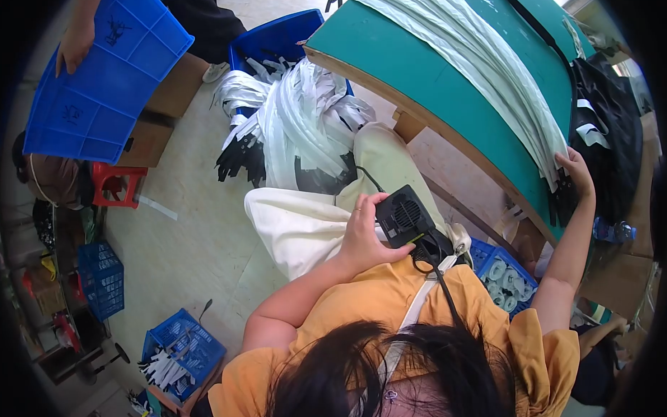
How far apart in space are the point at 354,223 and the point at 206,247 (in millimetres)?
1152

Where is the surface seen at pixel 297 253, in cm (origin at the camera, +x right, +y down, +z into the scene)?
(-8.1, 10.1, 48.6)

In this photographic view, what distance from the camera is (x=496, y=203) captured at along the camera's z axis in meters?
0.977

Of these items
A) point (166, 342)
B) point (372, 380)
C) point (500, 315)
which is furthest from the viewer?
point (166, 342)

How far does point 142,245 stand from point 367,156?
1890 millimetres

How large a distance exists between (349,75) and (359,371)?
0.460 meters

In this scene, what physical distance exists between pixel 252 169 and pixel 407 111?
0.506 metres

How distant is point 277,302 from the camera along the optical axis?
0.332 metres

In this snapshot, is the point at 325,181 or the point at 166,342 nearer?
the point at 325,181

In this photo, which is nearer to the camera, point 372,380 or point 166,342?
point 372,380

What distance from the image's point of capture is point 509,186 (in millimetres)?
354

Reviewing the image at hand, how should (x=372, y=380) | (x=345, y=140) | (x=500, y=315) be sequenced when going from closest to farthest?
(x=372, y=380) < (x=500, y=315) < (x=345, y=140)

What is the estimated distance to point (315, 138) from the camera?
0.563 m

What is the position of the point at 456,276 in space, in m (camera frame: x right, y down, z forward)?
(0.152, 0.084, 0.232)

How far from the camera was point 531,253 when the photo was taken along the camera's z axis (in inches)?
32.96

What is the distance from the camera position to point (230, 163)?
0.672m

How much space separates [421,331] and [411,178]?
363 mm

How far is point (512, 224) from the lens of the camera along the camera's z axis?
3.180 feet

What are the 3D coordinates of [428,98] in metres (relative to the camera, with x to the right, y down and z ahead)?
(0.171, -0.199, 0.334)

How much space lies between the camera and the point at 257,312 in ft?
1.083

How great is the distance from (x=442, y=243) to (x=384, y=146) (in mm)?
254

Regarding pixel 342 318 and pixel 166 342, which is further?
pixel 166 342

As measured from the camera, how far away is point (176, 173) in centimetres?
112.9
